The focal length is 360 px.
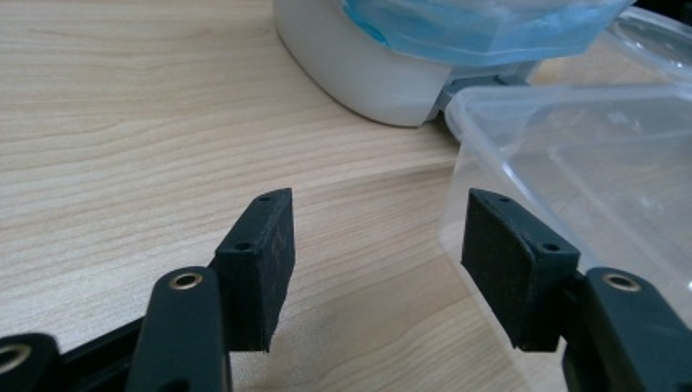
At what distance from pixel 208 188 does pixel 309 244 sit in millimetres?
51

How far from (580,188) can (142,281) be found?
22.6 cm

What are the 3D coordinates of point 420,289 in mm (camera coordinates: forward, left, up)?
(142, -30, -37)

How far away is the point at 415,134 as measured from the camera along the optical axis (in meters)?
0.21

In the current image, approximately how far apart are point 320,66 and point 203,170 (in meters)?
0.10

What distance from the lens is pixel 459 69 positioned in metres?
0.19

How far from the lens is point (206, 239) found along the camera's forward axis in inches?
5.42

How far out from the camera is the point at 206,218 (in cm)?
14.4

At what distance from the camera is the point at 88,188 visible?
0.14 metres

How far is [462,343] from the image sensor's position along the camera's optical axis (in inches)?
5.15

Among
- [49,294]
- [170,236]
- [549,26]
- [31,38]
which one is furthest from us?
[31,38]

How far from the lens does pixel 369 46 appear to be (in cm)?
17.8

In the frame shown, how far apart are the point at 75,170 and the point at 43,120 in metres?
0.04

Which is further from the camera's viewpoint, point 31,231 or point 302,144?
point 302,144

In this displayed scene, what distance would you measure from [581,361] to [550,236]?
24 millimetres

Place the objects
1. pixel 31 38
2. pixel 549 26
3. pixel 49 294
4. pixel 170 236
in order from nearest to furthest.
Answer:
1. pixel 49 294
2. pixel 170 236
3. pixel 549 26
4. pixel 31 38

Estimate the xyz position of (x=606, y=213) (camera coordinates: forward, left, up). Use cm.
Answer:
(19.7, -14.6, -0.9)

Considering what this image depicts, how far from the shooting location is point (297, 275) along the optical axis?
136 mm

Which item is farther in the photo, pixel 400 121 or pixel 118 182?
pixel 400 121

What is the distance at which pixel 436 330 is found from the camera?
0.433 feet

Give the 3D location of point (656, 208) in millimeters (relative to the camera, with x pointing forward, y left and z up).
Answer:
(210, -186, -7)

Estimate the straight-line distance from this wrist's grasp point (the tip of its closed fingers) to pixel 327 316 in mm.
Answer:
41

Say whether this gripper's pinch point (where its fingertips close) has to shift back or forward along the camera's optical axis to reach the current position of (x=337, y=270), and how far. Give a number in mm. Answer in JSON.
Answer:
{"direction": "forward", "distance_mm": 27}

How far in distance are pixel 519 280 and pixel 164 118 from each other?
6.85 inches

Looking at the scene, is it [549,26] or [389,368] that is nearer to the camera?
[389,368]

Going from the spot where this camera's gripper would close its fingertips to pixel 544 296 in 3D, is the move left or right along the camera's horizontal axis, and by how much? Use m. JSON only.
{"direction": "right", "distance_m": 0.031}

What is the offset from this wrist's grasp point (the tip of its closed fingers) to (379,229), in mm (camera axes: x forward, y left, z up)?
(45, -5, -7)
